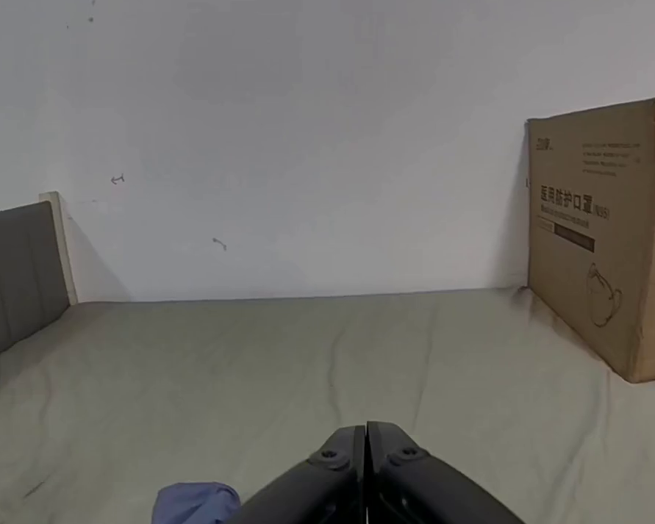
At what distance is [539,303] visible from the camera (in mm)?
1017

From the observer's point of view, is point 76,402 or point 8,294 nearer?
point 76,402

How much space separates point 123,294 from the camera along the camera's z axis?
1310mm

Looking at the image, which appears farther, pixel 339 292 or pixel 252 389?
pixel 339 292

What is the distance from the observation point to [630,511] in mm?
341

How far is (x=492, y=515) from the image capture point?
6.3 cm

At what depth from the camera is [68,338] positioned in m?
0.985

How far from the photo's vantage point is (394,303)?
1.103 metres

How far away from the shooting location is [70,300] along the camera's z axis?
1.283m

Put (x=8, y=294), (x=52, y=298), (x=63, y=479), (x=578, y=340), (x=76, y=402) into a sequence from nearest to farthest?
(x=63, y=479), (x=76, y=402), (x=578, y=340), (x=8, y=294), (x=52, y=298)

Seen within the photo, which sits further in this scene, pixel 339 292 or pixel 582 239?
pixel 339 292

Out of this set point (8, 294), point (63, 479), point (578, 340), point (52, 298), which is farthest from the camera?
point (52, 298)

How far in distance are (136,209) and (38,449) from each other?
0.847m

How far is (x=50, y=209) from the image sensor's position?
3.932 ft

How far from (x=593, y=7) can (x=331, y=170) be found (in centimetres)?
96.2

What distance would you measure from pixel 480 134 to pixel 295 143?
52.4 cm

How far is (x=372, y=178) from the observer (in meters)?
1.149

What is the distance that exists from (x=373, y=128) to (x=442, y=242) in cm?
38.1

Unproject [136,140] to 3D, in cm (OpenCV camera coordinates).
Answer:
(-59.7, -36.6, 118.0)

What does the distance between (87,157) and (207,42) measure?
1.757ft

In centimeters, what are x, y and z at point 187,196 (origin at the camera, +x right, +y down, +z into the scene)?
(-42.2, -19.3, 120.9)

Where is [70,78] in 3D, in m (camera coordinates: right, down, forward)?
(-0.872, -0.593, 1.146)

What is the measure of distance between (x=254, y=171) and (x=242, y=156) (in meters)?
0.057
